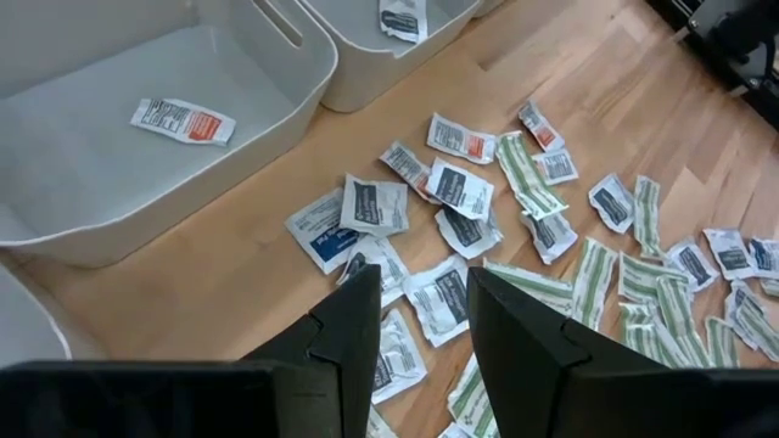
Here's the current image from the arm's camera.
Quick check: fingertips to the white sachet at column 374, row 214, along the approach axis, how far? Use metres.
Approximately 0.179m
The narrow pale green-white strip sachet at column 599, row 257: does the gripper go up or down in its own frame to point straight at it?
Down
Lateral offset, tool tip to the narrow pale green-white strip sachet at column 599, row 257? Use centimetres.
Right by 17.5cm
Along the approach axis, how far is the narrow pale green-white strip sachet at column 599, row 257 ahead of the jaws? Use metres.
Approximately 0.225m
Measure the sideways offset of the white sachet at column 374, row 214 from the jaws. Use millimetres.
Left by 24mm
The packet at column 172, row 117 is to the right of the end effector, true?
No
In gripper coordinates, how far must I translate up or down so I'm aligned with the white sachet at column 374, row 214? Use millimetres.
Down by 39mm
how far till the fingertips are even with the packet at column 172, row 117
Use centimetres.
Approximately 18.1cm
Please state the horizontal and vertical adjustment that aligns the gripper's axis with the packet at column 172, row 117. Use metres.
Left by 0.162m; up by 0.032m
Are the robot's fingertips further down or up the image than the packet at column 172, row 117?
Down
